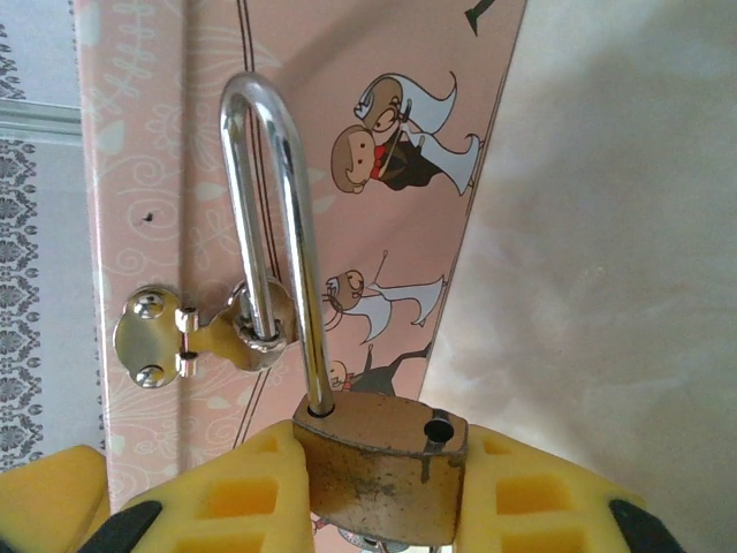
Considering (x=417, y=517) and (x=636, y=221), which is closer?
(x=417, y=517)

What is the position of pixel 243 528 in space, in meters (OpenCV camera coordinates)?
(-0.016, 0.032, 0.058)

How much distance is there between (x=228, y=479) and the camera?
6.9 cm

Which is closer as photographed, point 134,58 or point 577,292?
point 134,58

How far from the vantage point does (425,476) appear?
72 mm

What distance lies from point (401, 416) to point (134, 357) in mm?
57

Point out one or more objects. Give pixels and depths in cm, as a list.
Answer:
- shiny hasp [189,333]: 9.7 cm
- pink wedding-print tin [149,172]: 8.1 cm
- small brass padlock [380,460]: 7.4 cm

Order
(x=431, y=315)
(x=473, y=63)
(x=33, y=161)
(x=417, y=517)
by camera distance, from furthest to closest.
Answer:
1. (x=33, y=161)
2. (x=431, y=315)
3. (x=473, y=63)
4. (x=417, y=517)

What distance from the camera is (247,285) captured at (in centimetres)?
9.3

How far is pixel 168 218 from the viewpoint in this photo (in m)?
0.086

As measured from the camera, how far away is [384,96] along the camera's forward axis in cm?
9.6

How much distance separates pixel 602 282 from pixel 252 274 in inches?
2.72

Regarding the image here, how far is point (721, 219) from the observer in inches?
2.75

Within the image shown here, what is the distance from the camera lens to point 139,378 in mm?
97

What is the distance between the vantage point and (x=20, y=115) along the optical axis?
2.032 feet

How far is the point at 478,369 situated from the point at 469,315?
1.4 centimetres

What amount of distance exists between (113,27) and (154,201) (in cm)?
2.8

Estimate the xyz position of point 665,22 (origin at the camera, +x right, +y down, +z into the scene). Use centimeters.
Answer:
(5.0, -4.4, 7.5)
